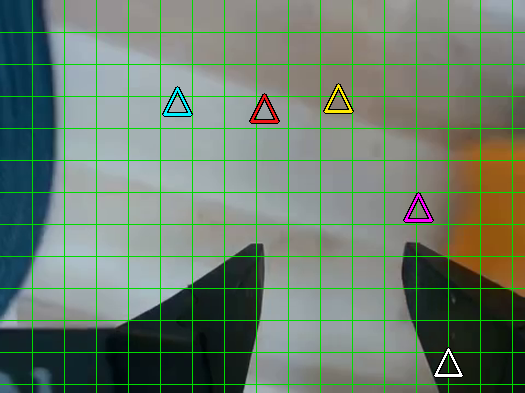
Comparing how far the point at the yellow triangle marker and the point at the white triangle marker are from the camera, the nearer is the point at the white triangle marker.
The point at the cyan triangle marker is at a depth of 12.4 cm.
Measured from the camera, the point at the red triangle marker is 12.0 cm away.
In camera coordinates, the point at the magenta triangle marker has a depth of 12.6 cm.
